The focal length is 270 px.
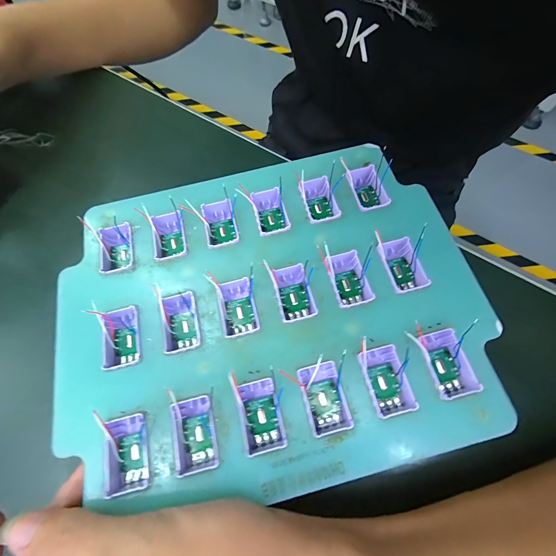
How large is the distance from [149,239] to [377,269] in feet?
0.450

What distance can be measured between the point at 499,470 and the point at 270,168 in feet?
0.703

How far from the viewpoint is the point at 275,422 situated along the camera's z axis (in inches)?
5.23

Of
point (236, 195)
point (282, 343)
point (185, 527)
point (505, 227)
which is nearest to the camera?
point (185, 527)

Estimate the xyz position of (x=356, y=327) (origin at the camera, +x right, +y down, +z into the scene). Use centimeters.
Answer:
(4.2, 2.6, 14.2)

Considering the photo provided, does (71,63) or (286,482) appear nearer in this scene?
(286,482)

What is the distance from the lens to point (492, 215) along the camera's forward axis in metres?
1.681

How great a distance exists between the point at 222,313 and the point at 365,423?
0.090 m

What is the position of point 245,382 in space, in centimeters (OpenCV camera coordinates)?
(-1.6, 5.2, 13.4)

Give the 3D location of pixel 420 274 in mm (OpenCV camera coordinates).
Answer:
(81, -2, 152)

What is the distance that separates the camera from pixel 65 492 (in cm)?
12.4

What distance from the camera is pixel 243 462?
122 mm

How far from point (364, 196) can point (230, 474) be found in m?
0.173

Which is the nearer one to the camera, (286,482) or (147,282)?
(286,482)

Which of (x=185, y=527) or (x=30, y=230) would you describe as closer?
(x=185, y=527)

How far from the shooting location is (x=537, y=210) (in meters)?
1.513

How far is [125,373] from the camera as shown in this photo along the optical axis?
13.8cm

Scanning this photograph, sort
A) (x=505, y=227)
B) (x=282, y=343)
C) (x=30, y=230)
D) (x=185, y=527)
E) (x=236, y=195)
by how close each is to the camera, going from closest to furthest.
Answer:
(x=185, y=527) → (x=282, y=343) → (x=236, y=195) → (x=30, y=230) → (x=505, y=227)

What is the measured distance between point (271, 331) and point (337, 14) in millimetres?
260

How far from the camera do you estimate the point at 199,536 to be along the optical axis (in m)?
0.098

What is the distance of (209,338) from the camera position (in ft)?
0.468

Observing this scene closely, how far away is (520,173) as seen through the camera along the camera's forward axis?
5.259 feet

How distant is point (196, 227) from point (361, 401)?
0.438 feet
